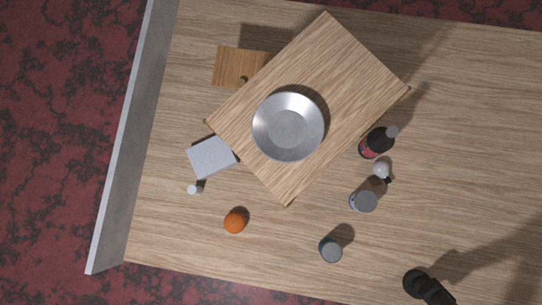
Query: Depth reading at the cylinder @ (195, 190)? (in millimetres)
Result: 1156
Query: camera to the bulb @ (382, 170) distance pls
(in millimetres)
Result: 1164
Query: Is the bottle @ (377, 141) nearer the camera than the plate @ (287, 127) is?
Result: Nope.
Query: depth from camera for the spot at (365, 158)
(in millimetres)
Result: 1223
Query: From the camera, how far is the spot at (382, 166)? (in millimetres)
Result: 1163
